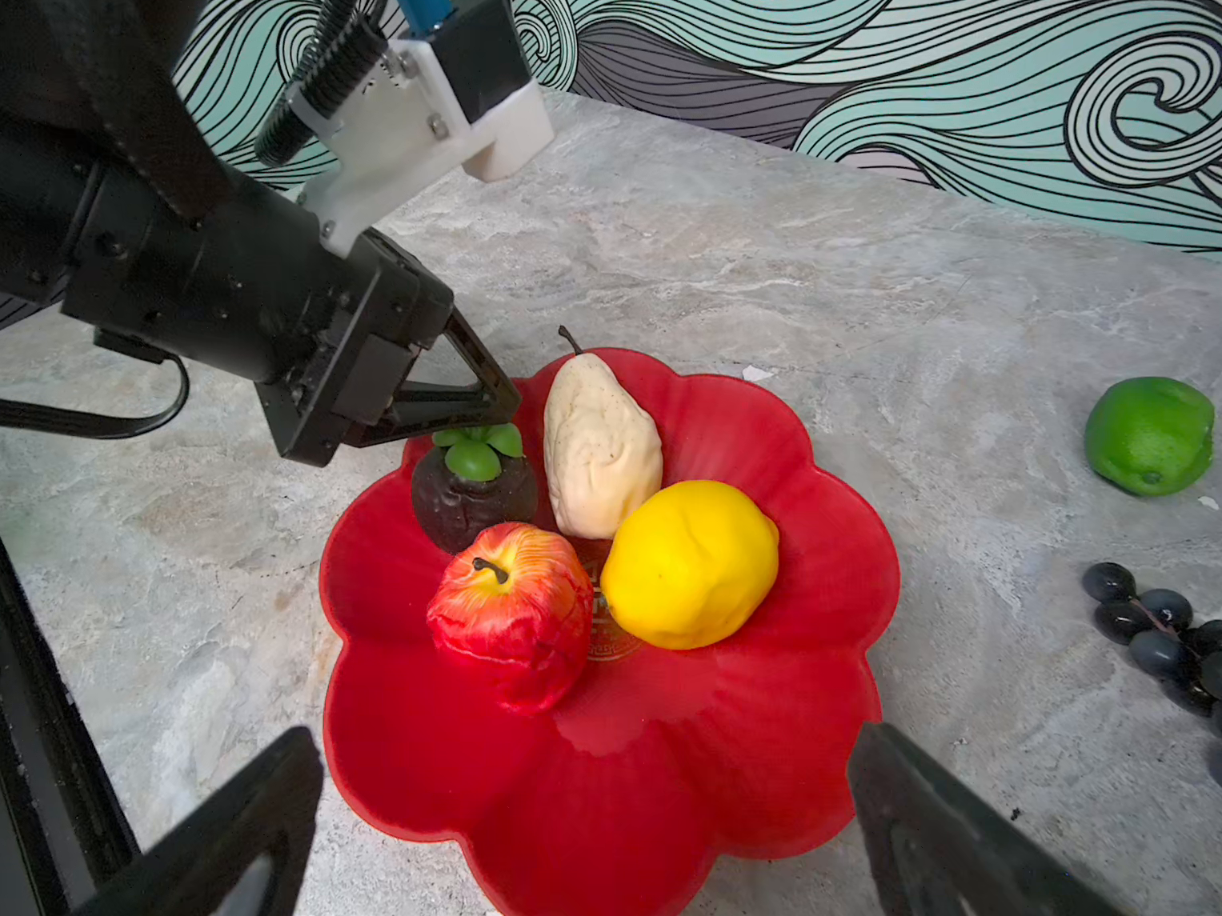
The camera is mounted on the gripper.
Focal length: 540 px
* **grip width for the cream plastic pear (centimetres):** 6
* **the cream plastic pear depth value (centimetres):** 26
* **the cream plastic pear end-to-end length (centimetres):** 9
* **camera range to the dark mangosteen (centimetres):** 25
